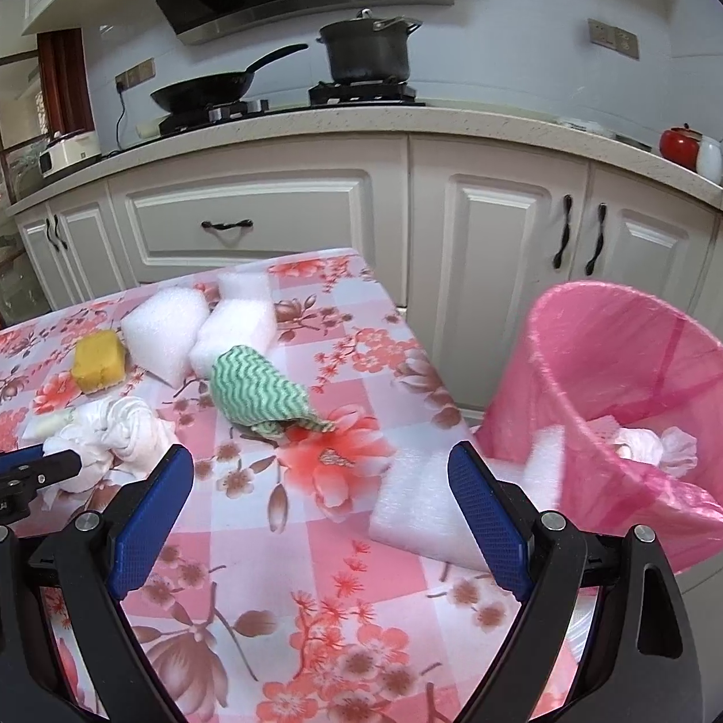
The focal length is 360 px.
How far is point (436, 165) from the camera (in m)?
0.474
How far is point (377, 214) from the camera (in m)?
0.566
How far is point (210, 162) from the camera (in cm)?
59.5
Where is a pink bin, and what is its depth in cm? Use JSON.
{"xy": [599, 350], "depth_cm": 26.6}
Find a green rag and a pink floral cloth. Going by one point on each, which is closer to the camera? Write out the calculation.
Green rag: pixel (250, 391), depth: about 21.8 cm
Pink floral cloth: pixel (269, 609), depth: about 14.7 cm
Depths: 14.7 < 21.8
Closer: pink floral cloth
